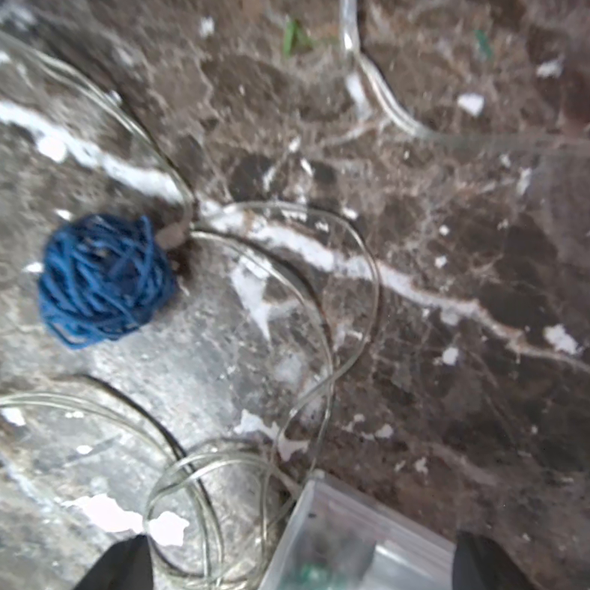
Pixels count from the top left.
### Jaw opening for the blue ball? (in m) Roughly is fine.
The blue ball is approximately 0.03 meters in width.

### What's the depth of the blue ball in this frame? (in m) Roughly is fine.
From where the picture was taken, the blue ball is about 0.11 meters away.

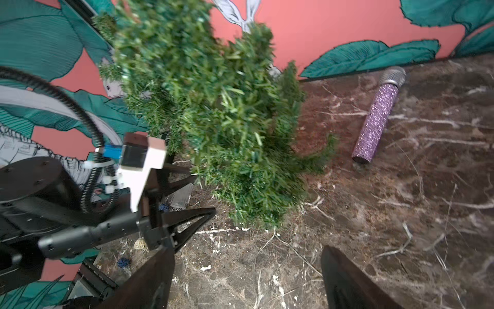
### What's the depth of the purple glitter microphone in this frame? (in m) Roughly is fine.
From where the picture was taken, the purple glitter microphone is about 0.40 meters away.

